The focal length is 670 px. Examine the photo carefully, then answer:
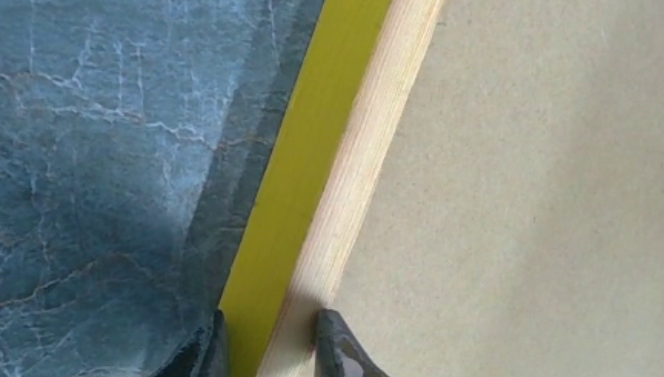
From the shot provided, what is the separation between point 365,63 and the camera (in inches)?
5.56

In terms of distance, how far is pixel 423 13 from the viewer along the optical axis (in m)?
0.15

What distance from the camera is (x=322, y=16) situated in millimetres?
146

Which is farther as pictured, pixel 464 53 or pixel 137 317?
pixel 464 53

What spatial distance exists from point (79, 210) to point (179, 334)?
0.04 metres

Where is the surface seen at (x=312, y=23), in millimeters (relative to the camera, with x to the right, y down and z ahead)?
(-5, -35, 147)

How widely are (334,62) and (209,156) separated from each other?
3.3 cm

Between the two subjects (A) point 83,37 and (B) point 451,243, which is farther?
(B) point 451,243

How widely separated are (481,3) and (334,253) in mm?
72

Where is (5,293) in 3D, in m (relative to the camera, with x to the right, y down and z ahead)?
(-0.060, 0.019, 0.116)

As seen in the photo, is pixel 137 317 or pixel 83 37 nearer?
pixel 83 37

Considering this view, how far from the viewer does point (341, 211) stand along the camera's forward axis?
146 mm

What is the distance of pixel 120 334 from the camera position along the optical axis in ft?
0.44

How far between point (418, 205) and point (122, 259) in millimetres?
80

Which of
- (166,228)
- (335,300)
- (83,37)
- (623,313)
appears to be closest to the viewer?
(83,37)

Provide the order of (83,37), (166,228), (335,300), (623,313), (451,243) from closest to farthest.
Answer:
(83,37) < (166,228) < (335,300) < (451,243) < (623,313)

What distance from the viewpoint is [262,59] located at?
140mm

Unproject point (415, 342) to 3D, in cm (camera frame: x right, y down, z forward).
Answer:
(2.4, 4.5, 19.4)

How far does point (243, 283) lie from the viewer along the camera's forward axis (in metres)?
0.14

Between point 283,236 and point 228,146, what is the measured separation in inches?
0.88

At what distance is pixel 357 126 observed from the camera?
144mm

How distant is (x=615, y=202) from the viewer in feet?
0.82

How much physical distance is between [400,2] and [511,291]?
0.378 feet
